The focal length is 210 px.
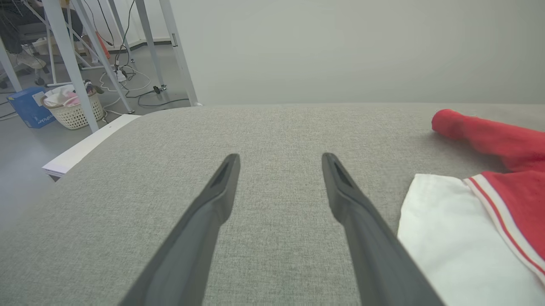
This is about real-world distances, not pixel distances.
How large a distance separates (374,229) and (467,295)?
153mm

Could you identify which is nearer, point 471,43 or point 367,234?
point 367,234

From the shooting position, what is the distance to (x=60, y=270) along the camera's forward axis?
0.560ft

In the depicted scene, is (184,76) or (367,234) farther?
(184,76)

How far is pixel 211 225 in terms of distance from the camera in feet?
0.231

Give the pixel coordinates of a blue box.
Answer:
(30, 108)

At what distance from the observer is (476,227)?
175 millimetres

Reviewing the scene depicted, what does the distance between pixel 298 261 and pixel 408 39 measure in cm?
58.6

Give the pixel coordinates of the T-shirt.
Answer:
(511, 200)

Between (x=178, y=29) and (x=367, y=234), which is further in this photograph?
(x=178, y=29)

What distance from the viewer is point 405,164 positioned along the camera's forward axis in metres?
0.240

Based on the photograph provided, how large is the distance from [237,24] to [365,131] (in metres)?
0.436

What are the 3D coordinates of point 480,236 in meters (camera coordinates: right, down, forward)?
(0.179, 0.078, 0.168)

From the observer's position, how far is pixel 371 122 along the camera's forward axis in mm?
319

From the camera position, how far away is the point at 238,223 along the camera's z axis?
7.66 inches

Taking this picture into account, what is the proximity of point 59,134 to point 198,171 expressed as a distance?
1339mm

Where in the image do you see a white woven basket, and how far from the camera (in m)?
[74, 112], 1.036 m

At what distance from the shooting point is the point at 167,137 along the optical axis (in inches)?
12.88

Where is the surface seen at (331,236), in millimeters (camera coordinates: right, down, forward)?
(52, 79, 179)

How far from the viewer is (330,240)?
177 mm
